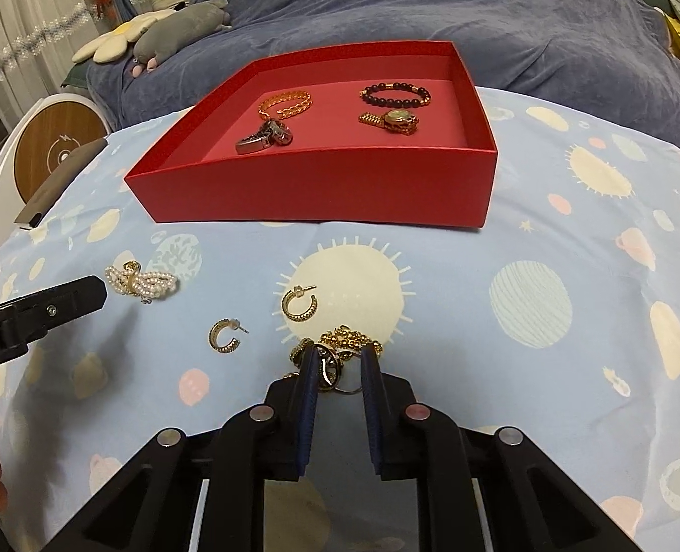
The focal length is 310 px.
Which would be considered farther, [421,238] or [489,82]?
[489,82]

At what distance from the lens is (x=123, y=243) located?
8.16 inches

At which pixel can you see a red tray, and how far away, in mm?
(319, 184), 154 mm

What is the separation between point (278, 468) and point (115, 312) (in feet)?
0.56

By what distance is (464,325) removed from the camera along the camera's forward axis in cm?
13.0

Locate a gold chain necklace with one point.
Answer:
[347, 342]

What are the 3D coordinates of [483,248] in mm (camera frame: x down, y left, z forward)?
(-15, -77, 151)

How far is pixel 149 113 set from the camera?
2.709 ft

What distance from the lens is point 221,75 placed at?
70.3 centimetres

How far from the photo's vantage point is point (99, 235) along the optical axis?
0.737 ft

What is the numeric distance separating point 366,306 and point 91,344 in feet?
0.61

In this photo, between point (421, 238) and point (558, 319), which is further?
point (421, 238)

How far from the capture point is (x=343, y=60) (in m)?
0.29

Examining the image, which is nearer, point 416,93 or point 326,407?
point 326,407

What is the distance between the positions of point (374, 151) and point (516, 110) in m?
0.21

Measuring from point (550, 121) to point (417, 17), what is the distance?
1.937 feet

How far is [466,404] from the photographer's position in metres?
0.11

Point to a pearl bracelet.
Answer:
[144, 282]

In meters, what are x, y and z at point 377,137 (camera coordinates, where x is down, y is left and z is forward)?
(-0.109, -0.030, 0.224)

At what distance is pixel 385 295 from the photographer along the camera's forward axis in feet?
0.48
